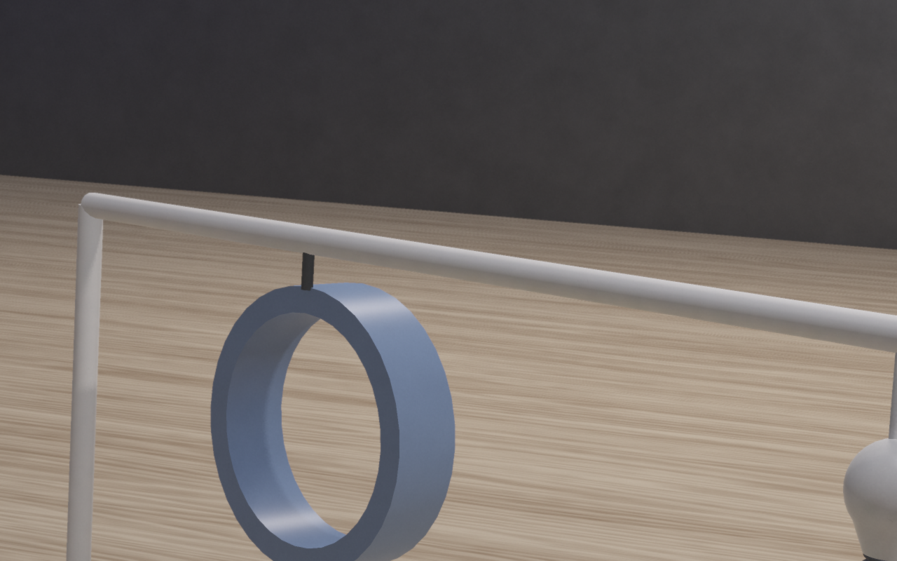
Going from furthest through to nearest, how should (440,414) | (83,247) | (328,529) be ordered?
(83,247)
(328,529)
(440,414)

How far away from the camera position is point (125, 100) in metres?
3.830

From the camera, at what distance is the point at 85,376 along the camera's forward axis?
732 mm

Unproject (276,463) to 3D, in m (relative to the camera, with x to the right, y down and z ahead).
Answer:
(-0.059, 0.062, 0.690)

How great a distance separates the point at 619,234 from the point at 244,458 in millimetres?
2715

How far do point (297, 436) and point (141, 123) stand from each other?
7.898ft

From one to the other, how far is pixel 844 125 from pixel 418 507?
9.353ft

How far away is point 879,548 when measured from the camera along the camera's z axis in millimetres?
488

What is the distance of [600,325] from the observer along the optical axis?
221.7 centimetres

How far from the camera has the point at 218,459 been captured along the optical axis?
0.683m

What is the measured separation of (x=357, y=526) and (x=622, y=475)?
803mm

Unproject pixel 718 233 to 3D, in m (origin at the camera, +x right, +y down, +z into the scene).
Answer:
(0.463, -0.080, 3.472)

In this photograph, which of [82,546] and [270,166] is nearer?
[82,546]

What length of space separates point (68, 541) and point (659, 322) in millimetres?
1568

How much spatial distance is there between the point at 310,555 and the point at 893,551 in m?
0.224

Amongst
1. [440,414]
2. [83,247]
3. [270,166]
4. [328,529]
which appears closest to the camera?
[440,414]

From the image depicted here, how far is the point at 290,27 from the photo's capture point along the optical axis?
370.4cm

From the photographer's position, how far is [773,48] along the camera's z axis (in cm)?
341.3

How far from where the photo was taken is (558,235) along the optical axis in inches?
129.70

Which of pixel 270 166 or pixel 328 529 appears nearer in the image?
pixel 328 529

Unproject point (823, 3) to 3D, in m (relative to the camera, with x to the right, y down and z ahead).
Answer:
(0.624, -0.461, 3.378)

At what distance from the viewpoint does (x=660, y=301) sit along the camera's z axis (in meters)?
0.538

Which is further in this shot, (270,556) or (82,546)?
(82,546)
